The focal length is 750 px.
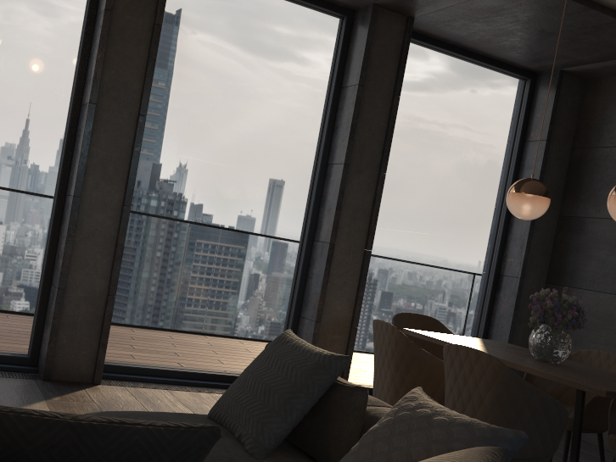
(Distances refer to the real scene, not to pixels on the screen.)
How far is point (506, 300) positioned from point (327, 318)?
1827mm

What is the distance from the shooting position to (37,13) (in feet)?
15.9

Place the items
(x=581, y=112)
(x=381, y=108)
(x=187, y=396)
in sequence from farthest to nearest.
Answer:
(x=581, y=112), (x=381, y=108), (x=187, y=396)

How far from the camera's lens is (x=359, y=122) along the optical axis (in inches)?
225

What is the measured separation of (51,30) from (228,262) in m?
2.01

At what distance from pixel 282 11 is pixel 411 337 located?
2584mm

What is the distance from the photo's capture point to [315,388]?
8.84 feet

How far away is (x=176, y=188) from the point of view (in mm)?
5347

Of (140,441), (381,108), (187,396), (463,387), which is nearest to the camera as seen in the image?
(140,441)

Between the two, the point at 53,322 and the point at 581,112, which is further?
the point at 581,112

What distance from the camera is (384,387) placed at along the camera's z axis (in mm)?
3865

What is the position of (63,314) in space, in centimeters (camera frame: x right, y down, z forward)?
(-159, 54, 476)

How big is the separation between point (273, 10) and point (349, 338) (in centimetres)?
253

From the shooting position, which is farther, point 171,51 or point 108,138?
point 171,51

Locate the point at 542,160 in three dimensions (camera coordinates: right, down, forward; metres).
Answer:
(2.00, -0.60, 6.54)

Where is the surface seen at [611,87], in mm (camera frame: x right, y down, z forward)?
(2530, -1193, 6477)

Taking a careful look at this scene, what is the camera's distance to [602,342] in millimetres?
6074

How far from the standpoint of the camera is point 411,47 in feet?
20.4

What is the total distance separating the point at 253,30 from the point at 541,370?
329 centimetres

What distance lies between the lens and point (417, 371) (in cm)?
374

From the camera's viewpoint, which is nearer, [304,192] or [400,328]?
[400,328]

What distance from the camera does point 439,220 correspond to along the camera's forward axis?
21.2 feet

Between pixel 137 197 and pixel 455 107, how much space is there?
284cm
